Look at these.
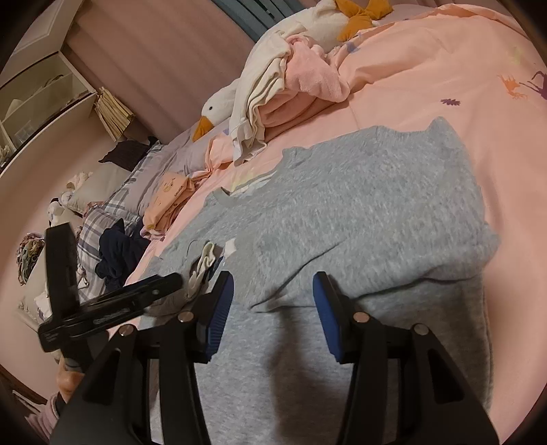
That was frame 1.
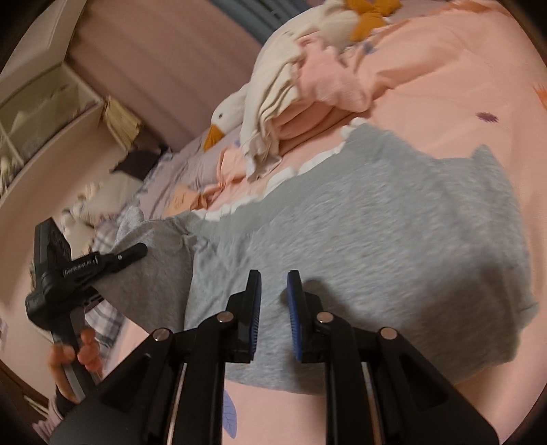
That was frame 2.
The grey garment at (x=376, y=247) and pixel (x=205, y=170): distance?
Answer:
0.537 m
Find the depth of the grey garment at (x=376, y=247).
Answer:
0.135 m
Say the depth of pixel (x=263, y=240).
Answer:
0.221 m
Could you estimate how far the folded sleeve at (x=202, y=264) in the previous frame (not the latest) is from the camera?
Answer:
0.239 m
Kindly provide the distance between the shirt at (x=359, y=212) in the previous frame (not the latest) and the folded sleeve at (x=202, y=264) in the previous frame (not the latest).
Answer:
0.184 m
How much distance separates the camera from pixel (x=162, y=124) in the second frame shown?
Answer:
1.266 m
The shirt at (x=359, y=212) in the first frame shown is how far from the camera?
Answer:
0.152 m
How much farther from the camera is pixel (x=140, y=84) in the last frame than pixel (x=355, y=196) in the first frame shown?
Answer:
0.838 m
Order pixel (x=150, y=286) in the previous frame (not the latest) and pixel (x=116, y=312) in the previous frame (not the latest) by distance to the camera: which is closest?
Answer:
pixel (x=116, y=312) in the previous frame (not the latest)
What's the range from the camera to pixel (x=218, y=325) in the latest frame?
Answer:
0.073 m
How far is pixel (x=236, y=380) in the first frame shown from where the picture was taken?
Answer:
0.123 m
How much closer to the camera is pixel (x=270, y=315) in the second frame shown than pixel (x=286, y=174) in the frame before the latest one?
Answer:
0.115 m
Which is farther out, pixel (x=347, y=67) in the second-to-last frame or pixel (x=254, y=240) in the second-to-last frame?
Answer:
pixel (x=347, y=67) in the second-to-last frame
